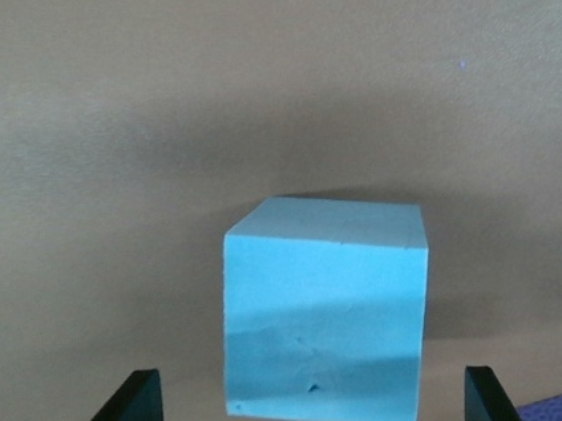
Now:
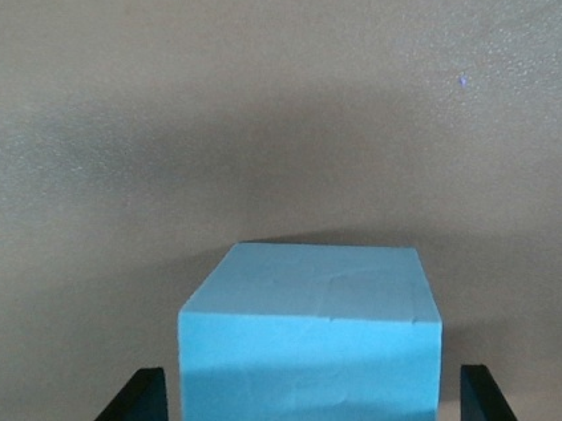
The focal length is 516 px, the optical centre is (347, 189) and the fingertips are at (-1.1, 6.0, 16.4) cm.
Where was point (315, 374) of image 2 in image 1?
[328, 287]
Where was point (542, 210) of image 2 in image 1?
[529, 176]
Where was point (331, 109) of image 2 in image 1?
[351, 86]
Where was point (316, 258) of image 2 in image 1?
[335, 208]
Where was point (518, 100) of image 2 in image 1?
[509, 81]
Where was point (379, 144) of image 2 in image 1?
[390, 116]
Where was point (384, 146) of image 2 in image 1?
[395, 118]
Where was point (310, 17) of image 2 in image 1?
[334, 9]
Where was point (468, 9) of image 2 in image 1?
[467, 3]
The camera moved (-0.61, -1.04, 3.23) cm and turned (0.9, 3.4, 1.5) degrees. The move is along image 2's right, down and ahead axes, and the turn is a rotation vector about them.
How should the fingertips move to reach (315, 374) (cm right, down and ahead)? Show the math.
Same point in image 1: (328, 287)
Lens distortion: small
With the camera's turn undone = (328, 287) rotated by (-0.9, -3.4, -1.5) degrees = (300, 297)
Parallax in y = 297 − 374 = -77 px
Pixels from centre = 297 − 189 = 108 px
Depth = (focal length × move down − pixels from centre × move ahead) ÷ parallax = (516 × (-1.04) − 108 × 3.23) ÷ (-77) = (-536.64 − 348.84) ÷ (-77) = -885.48 ÷ (-77) = 11.5 cm
Right of the camera = (x − centre x) × depth ÷ focal length = (315 − 347) × 11.5 ÷ 516 = -0.7 cm
Down from the camera = (y − centre y) × depth ÷ focal length = (374 − 189) × 11.5 ÷ 516 = 4.1 cm
From the fingertips = (right, down, depth) − fingertips = (-0.7, 4.1, 11.5) − (-1.1, 6.0, 16.4) = (0.4, -1.9, -4.9) cm
Between the fingers? no
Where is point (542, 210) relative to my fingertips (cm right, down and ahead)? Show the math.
Same point in image 1: (529, 176)
Lens distortion: small
With the camera's turn undone = (529, 176) rotated by (-0.9, -3.4, -1.5) degrees = (495, 180)
Parallax in x = 495 − 542 = -47 px
Pixels from centre = 495 − 347 = 148 px
Depth = (focal length × move right − pixels from centre × move ahead) ÷ parallax = (516 × (-0.61) − 148 × 3.23) ÷ (-47) = (-314.76 − 478.04) ÷ (-47) = -792.8 ÷ (-47) = 16.9 cm
Right of the camera = (x − centre x) × depth ÷ focal length = (542 − 347) × 16.9 ÷ 516 = 6.4 cm
Down from the camera = (y − centre y) × depth ÷ focal length = (210 − 189) × 16.9 ÷ 516 = 0.7 cm
From the fingertips = (right, down, depth) − fingertips = (6.4, 0.7, 16.9) − (-1.1, 6.0, 16.4) = (7.5, -5.3, 0.5) cm
Between the fingers? no
